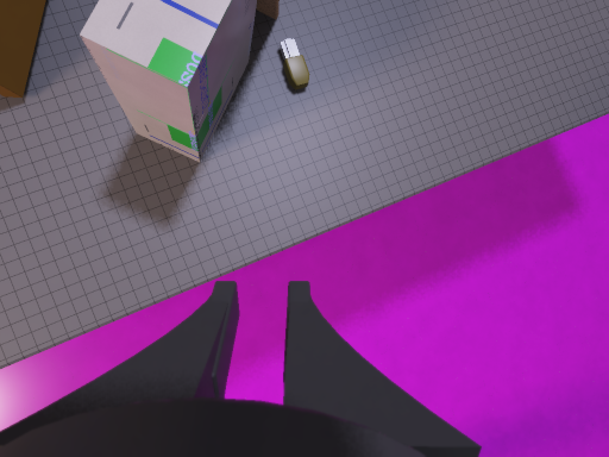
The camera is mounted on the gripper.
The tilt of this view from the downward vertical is 13°.
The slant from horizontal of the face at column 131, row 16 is 0°.
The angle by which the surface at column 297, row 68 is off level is 0°.
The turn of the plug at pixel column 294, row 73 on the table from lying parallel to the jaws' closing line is 70°.
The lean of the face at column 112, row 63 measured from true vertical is 0°.
